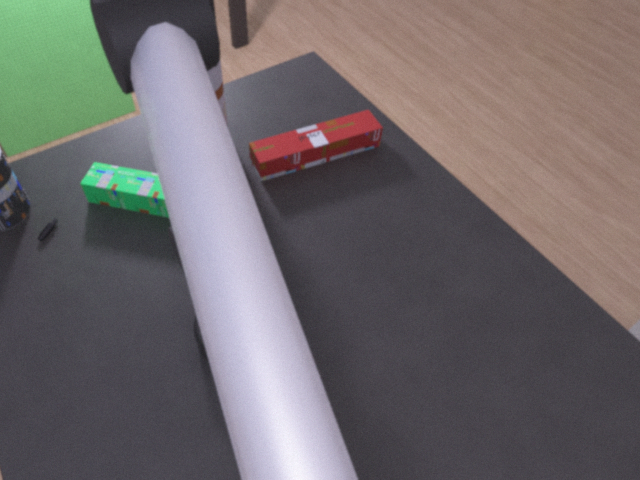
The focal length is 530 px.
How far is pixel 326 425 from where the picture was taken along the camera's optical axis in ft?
0.796

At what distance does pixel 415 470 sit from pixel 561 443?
0.526 ft

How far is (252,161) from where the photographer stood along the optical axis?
80.1 cm

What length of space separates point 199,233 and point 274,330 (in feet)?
0.223

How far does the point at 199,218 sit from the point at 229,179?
0.101 ft

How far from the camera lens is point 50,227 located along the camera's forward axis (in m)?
0.708

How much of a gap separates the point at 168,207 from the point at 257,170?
0.489 metres

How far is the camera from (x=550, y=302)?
69.0cm

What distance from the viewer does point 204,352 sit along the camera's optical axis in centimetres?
59.2

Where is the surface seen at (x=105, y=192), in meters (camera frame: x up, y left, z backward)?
(0.067, 0.300, -0.723)

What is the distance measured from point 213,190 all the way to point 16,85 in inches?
66.17

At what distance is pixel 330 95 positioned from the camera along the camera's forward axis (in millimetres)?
922

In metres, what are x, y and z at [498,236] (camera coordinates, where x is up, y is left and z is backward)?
(0.005, -0.244, -0.750)

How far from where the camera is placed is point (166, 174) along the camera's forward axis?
1.002 ft

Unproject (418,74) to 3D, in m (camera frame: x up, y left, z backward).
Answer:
(0.663, -0.391, -2.165)

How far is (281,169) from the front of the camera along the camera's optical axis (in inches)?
31.12

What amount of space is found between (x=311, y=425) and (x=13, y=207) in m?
0.627

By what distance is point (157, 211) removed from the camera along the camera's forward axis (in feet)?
2.406
